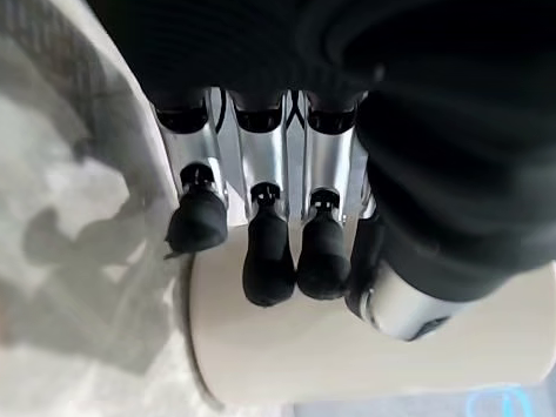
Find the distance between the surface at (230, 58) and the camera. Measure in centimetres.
8 centimetres
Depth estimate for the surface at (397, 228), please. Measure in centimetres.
8 centimetres
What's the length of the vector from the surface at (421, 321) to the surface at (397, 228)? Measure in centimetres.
4 centimetres
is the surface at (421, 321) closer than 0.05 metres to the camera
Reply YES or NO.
NO
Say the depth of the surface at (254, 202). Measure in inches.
6 inches
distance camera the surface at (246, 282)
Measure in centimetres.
14 centimetres
